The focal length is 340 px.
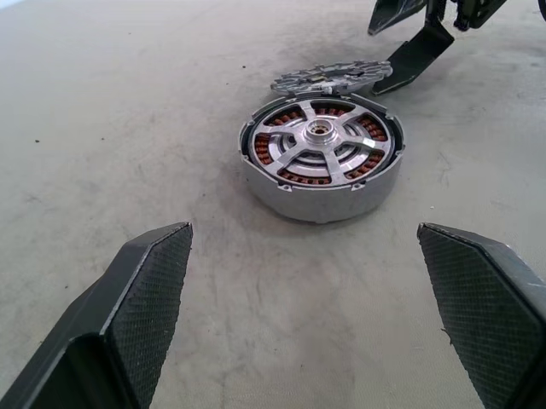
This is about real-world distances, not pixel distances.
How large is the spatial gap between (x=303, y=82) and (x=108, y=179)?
148 millimetres

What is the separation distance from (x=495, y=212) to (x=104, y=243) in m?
0.207

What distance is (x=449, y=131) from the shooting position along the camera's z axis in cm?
21.7

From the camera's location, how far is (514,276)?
2.57 inches

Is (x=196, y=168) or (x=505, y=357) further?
(x=196, y=168)

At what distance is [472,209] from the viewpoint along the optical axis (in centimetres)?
17.3

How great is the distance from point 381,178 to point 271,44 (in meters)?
0.235

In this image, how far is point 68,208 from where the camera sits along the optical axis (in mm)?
208

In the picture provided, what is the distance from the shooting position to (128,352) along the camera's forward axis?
0.207 ft

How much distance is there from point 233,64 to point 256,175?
184 millimetres

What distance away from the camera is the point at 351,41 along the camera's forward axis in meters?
0.321

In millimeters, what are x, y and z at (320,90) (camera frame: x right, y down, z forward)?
(33, -77, 219)

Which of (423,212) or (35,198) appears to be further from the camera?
(35,198)

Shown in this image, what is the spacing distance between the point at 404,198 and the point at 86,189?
195 mm

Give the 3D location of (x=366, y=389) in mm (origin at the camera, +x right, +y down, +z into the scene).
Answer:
(36, 67, 124)

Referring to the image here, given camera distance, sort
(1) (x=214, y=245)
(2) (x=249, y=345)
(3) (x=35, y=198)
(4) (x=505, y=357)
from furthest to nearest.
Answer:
(3) (x=35, y=198) > (1) (x=214, y=245) > (2) (x=249, y=345) > (4) (x=505, y=357)

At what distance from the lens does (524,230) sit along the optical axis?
6.34 inches

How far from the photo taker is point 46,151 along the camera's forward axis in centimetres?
25.3

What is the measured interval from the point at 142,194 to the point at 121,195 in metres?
0.014

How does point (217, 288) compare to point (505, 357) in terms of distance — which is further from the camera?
point (217, 288)

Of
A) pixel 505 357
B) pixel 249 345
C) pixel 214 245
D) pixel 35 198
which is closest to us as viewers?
pixel 505 357

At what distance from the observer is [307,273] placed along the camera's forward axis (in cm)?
15.9

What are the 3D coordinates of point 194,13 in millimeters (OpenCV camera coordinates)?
(-99, -258, 439)
